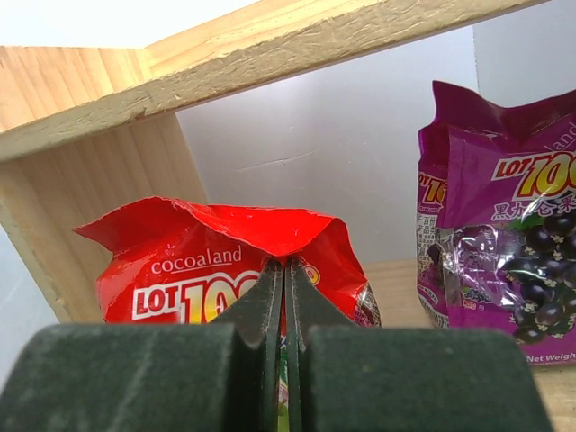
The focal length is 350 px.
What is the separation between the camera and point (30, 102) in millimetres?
230

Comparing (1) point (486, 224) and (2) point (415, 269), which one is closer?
(1) point (486, 224)

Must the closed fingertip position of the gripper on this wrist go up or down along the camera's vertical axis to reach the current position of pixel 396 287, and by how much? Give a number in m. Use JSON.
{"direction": "down", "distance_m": 0.043}

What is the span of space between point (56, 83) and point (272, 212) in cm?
20.9

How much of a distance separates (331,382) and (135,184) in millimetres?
312

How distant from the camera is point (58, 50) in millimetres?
254

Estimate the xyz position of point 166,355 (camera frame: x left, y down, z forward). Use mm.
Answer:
(11, 12, 32)

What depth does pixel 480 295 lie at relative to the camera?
0.637 ft

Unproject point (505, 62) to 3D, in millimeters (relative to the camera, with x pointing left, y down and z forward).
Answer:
(-284, -206, 457)

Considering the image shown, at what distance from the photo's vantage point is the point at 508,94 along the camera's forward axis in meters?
0.471

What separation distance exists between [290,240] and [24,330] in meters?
0.434

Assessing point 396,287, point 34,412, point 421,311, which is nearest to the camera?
point 34,412

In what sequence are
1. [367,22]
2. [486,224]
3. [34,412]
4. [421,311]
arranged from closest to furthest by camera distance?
[34,412]
[367,22]
[486,224]
[421,311]

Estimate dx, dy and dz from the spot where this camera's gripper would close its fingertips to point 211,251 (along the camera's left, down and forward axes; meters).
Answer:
(0.034, -0.005, 0.015)

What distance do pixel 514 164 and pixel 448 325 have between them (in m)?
0.098

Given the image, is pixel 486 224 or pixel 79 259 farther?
pixel 79 259

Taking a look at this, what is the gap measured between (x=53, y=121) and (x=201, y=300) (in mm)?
114

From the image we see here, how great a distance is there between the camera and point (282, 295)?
0.343ft

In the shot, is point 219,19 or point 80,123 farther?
point 219,19

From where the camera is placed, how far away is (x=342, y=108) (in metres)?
0.450

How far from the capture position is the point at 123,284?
0.545 ft

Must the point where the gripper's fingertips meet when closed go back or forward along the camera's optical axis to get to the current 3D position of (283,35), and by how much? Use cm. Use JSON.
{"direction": "back", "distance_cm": 2.2}

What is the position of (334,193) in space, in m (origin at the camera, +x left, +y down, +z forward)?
(-0.062, -0.036, 0.477)

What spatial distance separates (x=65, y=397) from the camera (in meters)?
0.030

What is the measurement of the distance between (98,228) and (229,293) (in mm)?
70

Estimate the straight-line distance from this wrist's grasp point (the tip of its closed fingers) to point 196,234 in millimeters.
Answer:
46

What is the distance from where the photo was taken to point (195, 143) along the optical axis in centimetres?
41.9
